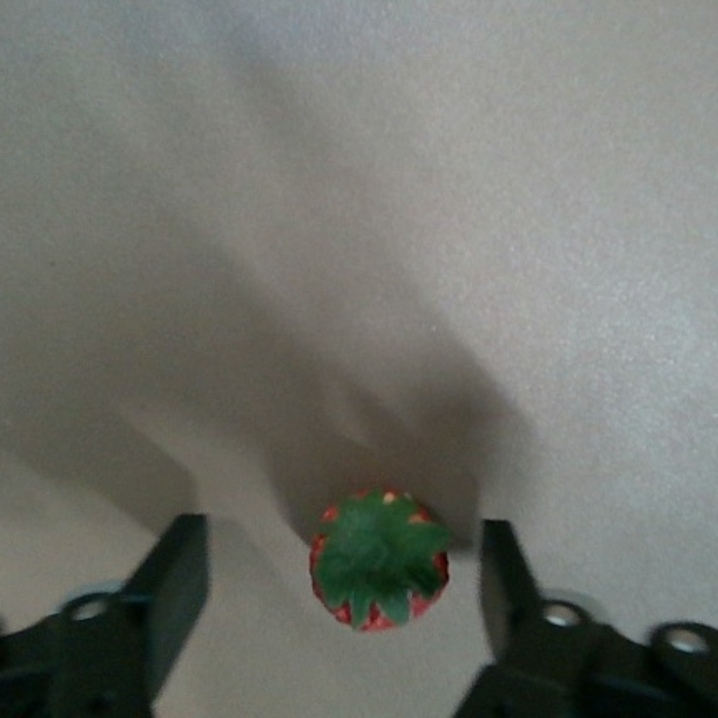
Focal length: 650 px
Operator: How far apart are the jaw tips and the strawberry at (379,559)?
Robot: approximately 20mm
